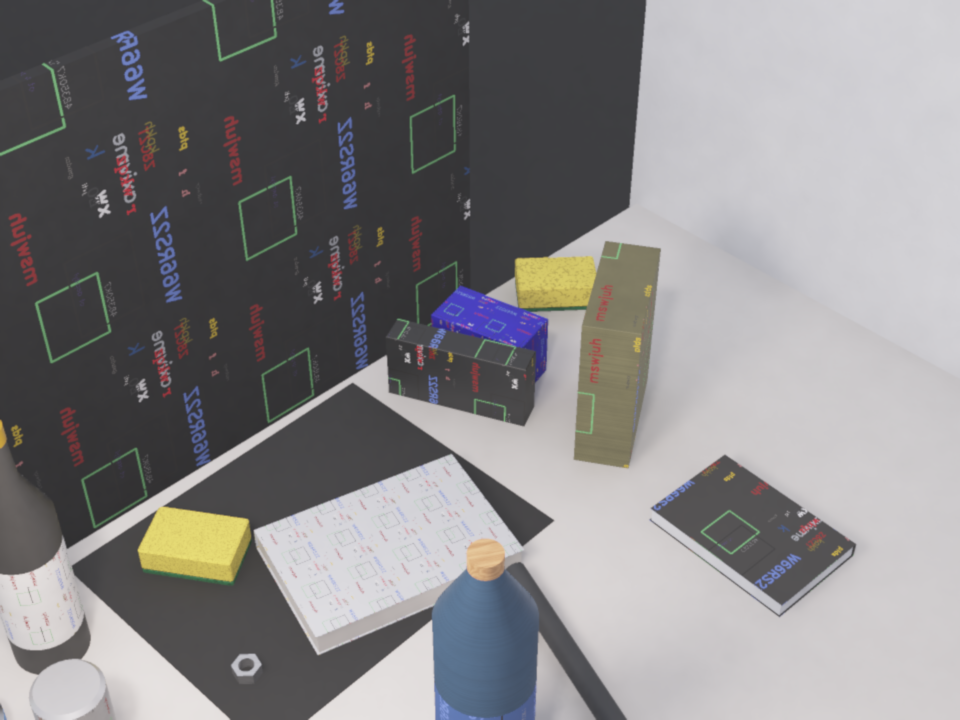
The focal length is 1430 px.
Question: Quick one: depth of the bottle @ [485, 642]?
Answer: 3.7 ft

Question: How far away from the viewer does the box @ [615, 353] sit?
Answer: 5.0 ft

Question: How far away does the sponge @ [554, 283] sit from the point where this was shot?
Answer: 6.0 ft

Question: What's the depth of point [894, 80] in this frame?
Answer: 5.3 ft

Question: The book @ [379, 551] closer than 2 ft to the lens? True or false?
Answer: False

